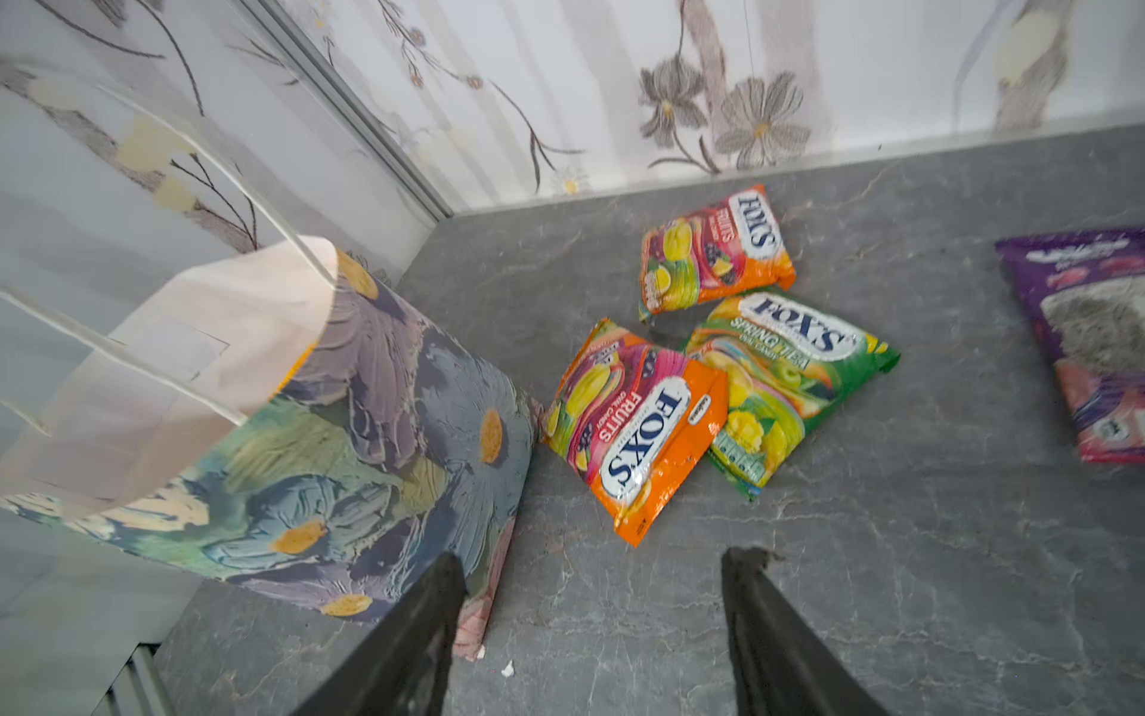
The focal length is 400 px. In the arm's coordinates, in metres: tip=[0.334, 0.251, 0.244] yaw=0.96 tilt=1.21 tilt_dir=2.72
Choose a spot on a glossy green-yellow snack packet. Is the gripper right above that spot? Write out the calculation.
Glossy green-yellow snack packet: pixel (797, 359)
Spot straight below the gripper: (746, 665)
Error right in the image ≈ 0.083 m
Error up in the image ≈ 0.169 m
Image right, in the arm's axes = (cos(yaw), sin(yaw)) = (cos(0.96), sin(0.96)) = (0.574, 0.819)
Image up, in the arm's axes = (-sin(yaw), cos(yaw)) = (-0.819, 0.574)
Move = error right × image right + error up × image up = 0.083 × (0.574, 0.819) + 0.169 × (-0.819, 0.574) = (-0.091, 0.165) m
New position = tip + move = (0.334, 0.251) + (-0.091, 0.165) = (0.243, 0.416) m
Distance to move = √((-0.091)² + 0.165²) = 0.188 m
Lined up (within 0.02 m)? 0.188 ≥ 0.02, so no
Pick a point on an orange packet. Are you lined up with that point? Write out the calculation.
Orange packet: pixel (638, 411)
Spot straight below the gripper: (746, 665)
Error right in the image ≈ -0.038 m
Error up in the image ≈ 0.153 m
Image right, in the arm's axes = (cos(yaw), sin(yaw)) = (cos(0.96), sin(0.96)) = (0.574, 0.819)
Image up, in the arm's axes = (-sin(yaw), cos(yaw)) = (-0.819, 0.574)
Move = error right × image right + error up × image up = -0.038 × (0.574, 0.819) + 0.153 × (-0.819, 0.574) = (-0.147, 0.057) m
New position = tip + move = (0.334, 0.251) + (-0.147, 0.057) = (0.187, 0.308) m
Distance to move = √((-0.147)² + 0.057²) = 0.158 m
Lined up (within 0.02 m)? 0.158 ≥ 0.02, so no
